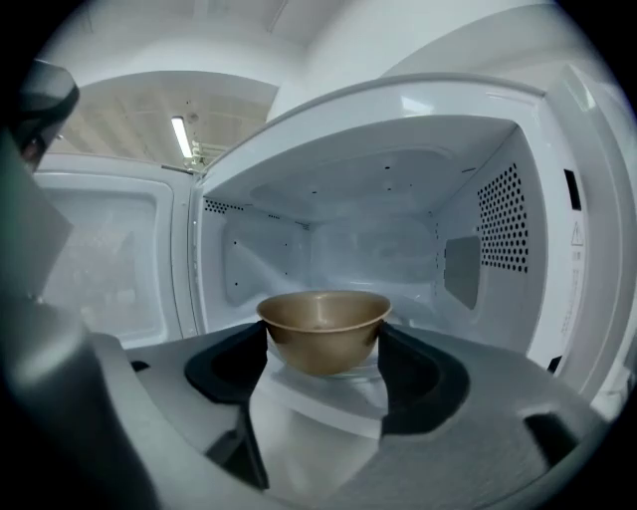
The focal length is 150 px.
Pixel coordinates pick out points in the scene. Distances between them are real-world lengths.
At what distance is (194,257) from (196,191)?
3.25 inches

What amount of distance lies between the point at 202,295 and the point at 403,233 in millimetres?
370

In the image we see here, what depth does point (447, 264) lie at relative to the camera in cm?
18.8

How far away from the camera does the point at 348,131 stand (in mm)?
73

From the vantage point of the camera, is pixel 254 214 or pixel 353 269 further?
pixel 353 269

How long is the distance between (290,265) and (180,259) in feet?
0.743

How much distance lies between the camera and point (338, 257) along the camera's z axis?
38.2cm

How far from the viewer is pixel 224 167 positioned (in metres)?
0.127

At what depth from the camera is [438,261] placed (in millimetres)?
230

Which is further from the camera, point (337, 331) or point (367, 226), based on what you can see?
point (367, 226)

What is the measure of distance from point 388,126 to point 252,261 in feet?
0.819

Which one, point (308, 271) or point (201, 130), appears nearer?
point (308, 271)

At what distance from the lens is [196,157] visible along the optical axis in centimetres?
227.3

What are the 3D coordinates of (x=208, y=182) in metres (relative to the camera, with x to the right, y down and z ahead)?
(-0.130, -0.081, 0.144)

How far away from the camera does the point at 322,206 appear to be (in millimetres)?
280

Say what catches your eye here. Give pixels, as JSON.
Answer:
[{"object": "open microwave", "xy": [448, 100]}, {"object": "glass turntable", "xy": [325, 380]}]

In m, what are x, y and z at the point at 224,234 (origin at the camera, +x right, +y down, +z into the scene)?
(-0.130, -0.023, 0.185)

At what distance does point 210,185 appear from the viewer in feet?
0.465
